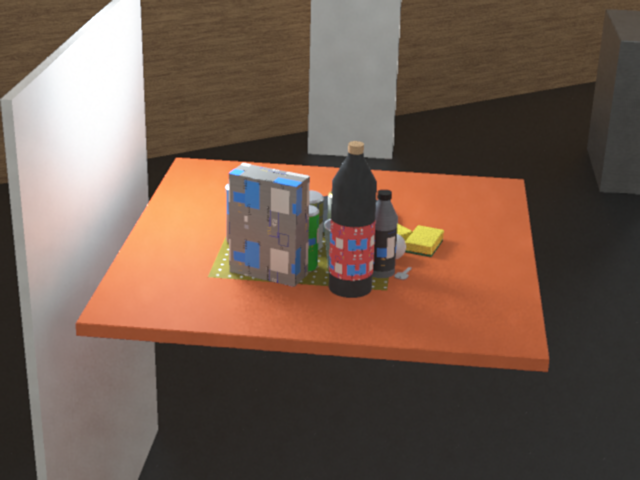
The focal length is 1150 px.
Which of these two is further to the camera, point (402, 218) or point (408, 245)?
point (402, 218)

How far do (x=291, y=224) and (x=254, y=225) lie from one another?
0.277 ft

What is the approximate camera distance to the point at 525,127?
5.81 metres

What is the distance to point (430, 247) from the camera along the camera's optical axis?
246.8 centimetres

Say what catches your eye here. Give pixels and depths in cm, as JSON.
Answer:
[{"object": "sponge", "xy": [424, 241], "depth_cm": 248.7}]

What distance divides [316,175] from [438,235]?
1.574ft

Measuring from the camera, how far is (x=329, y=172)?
2.91 metres

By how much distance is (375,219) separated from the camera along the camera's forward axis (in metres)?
2.34

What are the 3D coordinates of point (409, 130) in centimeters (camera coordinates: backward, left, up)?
(-572.5, -44.4, 54.3)

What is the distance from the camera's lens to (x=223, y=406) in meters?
3.47

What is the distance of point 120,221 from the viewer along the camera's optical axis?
277.5 cm

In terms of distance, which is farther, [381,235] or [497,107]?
[497,107]

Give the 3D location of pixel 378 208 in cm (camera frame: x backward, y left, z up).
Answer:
(-233.4, -11.8, 6.4)

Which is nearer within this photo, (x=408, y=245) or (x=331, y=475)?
(x=408, y=245)

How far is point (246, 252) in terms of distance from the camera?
7.726ft

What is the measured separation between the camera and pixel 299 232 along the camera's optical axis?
230.4cm

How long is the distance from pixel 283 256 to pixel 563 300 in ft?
6.76

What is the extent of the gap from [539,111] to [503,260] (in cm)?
371.5
